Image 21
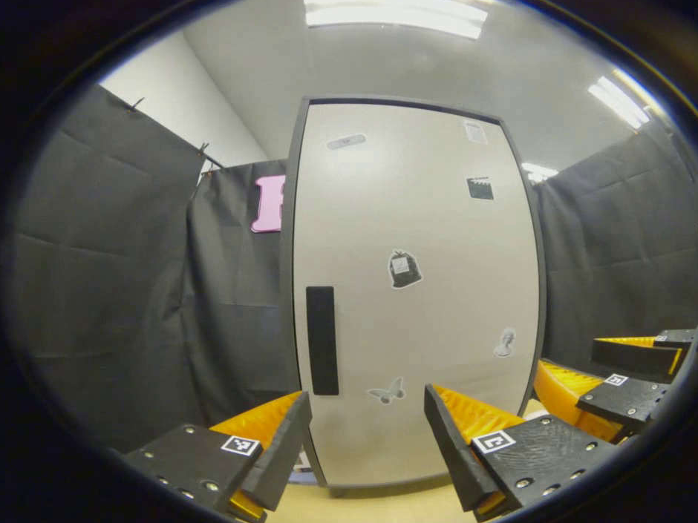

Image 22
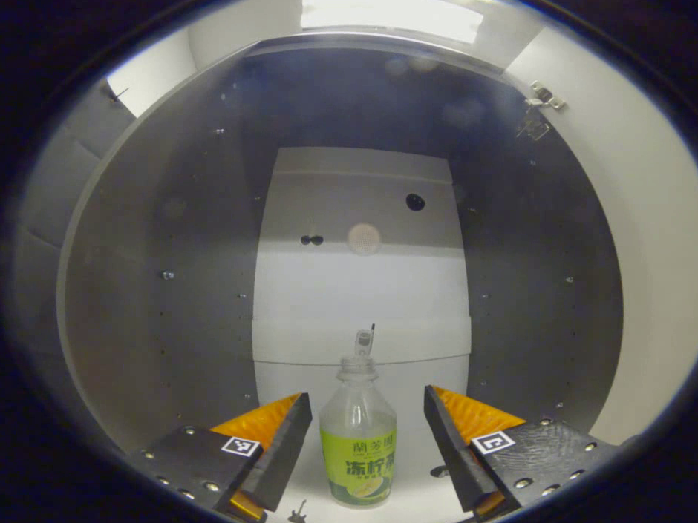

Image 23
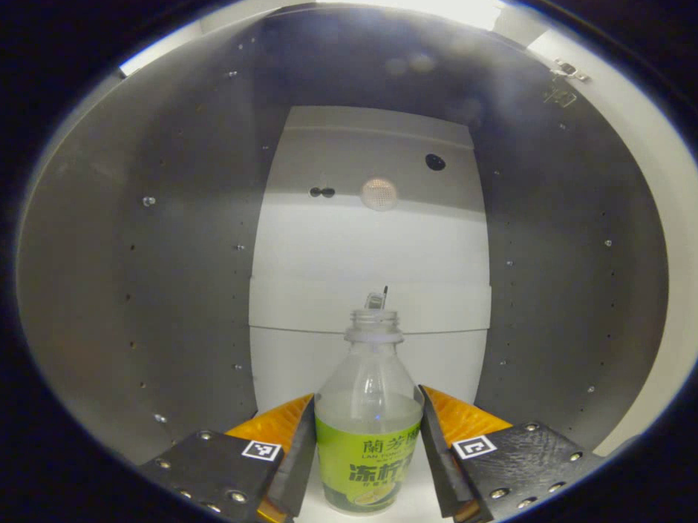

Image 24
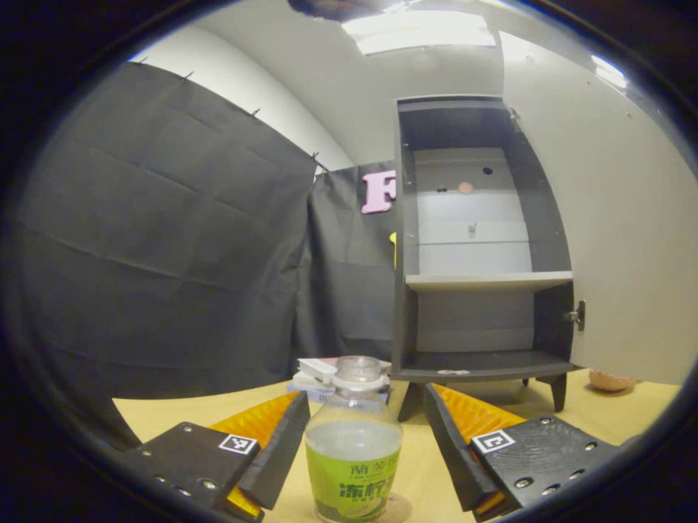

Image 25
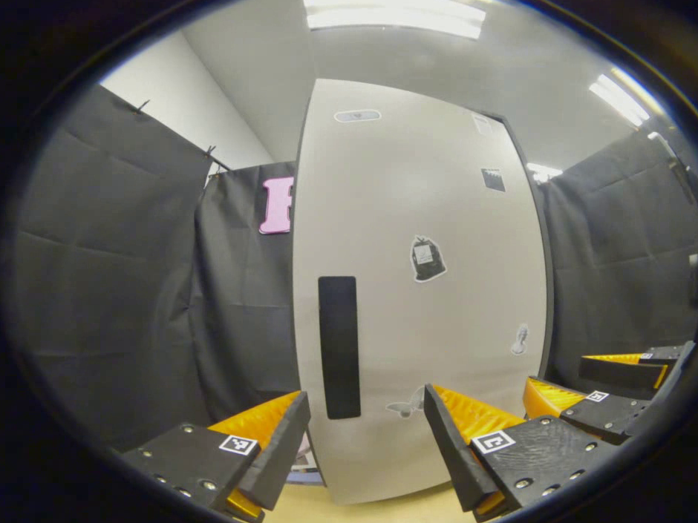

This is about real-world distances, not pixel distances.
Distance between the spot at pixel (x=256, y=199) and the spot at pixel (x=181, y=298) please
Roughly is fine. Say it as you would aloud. sixty-six centimetres
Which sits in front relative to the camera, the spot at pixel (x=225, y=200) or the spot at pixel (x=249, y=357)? the spot at pixel (x=249, y=357)
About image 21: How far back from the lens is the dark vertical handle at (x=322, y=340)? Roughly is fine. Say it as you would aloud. twenty-nine centimetres
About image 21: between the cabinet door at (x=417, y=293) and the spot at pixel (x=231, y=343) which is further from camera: the spot at pixel (x=231, y=343)
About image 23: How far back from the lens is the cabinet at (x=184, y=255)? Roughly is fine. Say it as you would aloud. seventeen centimetres
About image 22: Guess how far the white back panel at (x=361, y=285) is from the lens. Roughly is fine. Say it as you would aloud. forty centimetres
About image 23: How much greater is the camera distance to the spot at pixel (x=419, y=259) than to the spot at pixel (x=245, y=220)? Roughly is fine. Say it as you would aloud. six centimetres
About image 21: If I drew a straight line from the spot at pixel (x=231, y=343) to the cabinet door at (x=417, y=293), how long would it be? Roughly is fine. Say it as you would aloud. ninety-three centimetres
